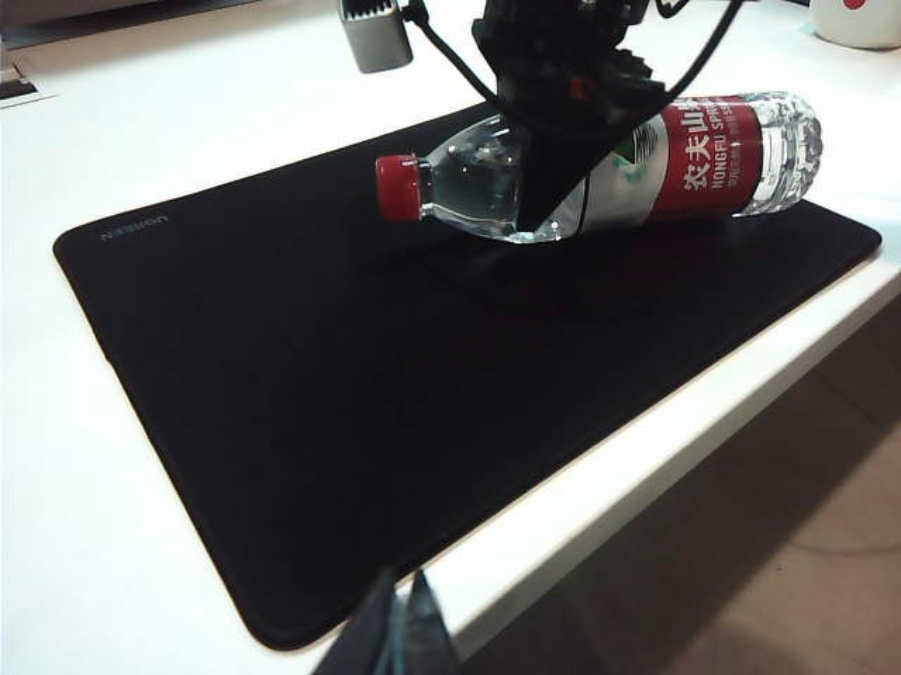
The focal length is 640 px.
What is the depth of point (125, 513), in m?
0.224
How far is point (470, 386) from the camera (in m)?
0.263
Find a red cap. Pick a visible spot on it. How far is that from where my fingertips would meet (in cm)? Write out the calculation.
Where the fingertips would meet: at (399, 595), depth ≈ 9.5 cm
Red cap: at (396, 169), depth ≈ 30.5 cm
Forward = object depth − fingertip depth = 30.5 − 9.5 = 21.0 cm
Right of the fingertips ≈ -2.2 cm
Down from the fingertips ≈ -11.9 cm
Straight-line distance = √(forward² + right² + down²) = √(21.0² + (-2.2)² + (-11.9)²) = 24.2 cm
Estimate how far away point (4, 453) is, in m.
0.244
